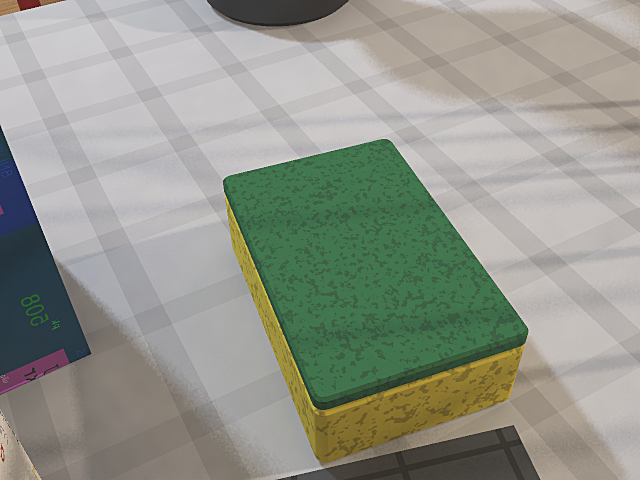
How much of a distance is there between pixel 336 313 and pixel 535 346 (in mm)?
80

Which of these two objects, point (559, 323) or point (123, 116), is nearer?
point (559, 323)

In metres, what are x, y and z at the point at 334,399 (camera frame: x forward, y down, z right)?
(0.200, 0.044, 0.004)

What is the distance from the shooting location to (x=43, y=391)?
0.25 meters

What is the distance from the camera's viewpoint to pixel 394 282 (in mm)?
229

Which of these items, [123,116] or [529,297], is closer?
[529,297]

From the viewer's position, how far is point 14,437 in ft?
0.46

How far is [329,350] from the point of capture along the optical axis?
0.21 meters

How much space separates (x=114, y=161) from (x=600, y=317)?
221mm

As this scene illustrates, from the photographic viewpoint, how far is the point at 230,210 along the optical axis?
0.27 metres

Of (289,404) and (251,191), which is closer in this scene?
(289,404)

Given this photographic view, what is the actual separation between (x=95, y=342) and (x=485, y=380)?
0.451ft

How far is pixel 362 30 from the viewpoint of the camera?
1.377 feet

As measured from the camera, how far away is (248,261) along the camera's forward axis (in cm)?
25.5

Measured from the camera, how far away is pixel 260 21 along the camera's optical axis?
42.0cm

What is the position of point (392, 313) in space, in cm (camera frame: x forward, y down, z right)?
(22.0, 2.2, 2.2)

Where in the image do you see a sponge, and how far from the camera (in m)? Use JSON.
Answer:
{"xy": [369, 298], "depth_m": 0.225}

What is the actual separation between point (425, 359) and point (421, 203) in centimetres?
6.8
